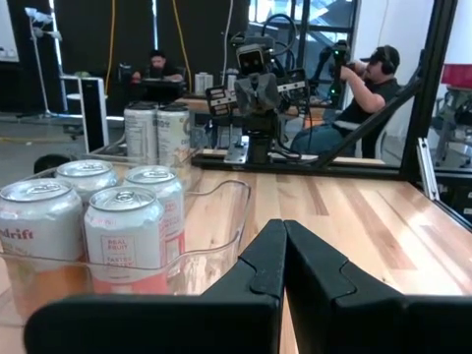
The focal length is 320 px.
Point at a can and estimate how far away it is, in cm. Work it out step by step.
Location: (126, 210)
Opposite edges: (87, 242), (160, 239)
Apparent size = sqrt((160 - 87)^2 + (242 - 239)^2) = 73 px
Physical size: about 6.0 cm
Depth = focal length * physical size / apparent size = 320 * 6.0 / 73 = 26.3 cm
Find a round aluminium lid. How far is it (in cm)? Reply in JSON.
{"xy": [38, 190], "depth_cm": 28.3}
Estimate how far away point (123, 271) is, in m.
0.273
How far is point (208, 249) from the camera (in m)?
0.434
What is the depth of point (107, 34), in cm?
401.7
